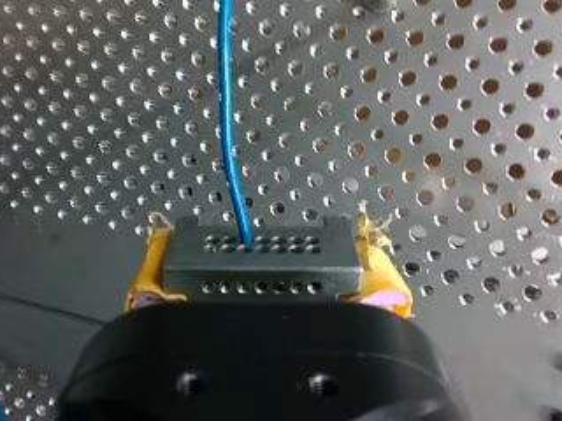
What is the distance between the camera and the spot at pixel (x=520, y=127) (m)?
0.271 m
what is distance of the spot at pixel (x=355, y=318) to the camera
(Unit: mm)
86 mm
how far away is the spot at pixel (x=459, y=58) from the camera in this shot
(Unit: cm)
27.5 cm
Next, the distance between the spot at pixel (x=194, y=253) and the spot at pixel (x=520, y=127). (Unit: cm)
21.6 cm
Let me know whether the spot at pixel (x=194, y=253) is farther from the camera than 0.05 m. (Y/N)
Y
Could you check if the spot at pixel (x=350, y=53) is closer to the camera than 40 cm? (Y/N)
Y
